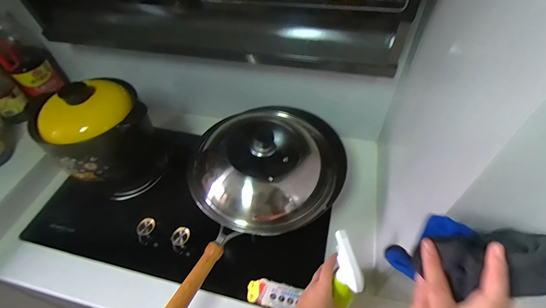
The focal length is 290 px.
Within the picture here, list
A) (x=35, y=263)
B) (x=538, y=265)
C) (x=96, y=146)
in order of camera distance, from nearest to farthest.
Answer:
(x=538, y=265), (x=96, y=146), (x=35, y=263)

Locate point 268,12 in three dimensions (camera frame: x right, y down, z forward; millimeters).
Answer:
(-16, -503, 1029)

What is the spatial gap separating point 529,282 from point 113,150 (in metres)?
0.694

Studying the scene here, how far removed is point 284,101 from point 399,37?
1.461 ft

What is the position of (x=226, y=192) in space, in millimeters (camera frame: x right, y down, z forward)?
(-103, 86, 639)

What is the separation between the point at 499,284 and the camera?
26.3 cm

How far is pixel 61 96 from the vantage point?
0.605 metres

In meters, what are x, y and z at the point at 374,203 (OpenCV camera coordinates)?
(0.255, 0.125, 0.729)

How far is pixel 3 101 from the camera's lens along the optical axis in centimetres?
78.4

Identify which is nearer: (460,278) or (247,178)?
(460,278)

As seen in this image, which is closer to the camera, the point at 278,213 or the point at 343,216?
the point at 278,213

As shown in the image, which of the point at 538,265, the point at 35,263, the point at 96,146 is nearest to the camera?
the point at 538,265

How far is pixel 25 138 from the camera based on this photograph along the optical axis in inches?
28.92

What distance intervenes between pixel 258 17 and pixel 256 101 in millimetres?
317

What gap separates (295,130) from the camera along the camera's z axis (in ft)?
2.040

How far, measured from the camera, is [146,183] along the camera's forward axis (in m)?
0.774

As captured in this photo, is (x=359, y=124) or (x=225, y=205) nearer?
(x=225, y=205)

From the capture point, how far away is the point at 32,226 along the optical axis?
0.701 m

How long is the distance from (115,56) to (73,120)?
0.982 ft

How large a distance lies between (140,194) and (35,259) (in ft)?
0.859

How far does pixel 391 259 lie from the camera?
0.380 meters

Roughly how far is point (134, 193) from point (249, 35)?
2.287 feet

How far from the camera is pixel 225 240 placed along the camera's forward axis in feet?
1.810
